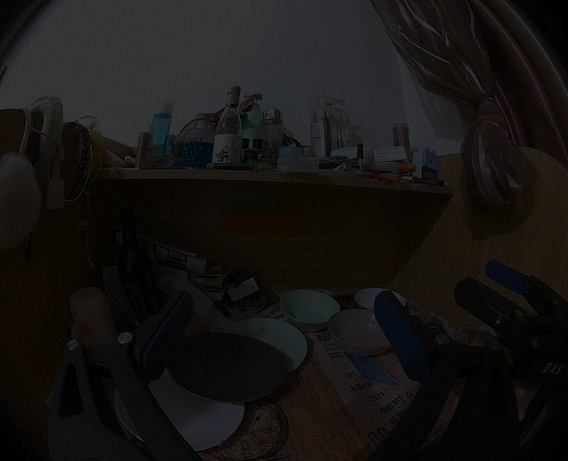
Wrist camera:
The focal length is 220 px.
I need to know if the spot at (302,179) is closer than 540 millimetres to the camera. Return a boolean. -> true
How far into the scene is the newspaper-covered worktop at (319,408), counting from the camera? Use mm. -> 236 millimetres
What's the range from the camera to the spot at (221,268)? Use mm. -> 516 millimetres
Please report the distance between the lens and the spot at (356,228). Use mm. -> 597 millimetres
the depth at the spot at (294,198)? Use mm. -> 559 millimetres
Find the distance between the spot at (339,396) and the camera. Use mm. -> 256 millimetres
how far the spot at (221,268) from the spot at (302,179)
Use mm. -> 310 millimetres
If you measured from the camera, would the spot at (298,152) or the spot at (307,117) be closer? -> the spot at (298,152)
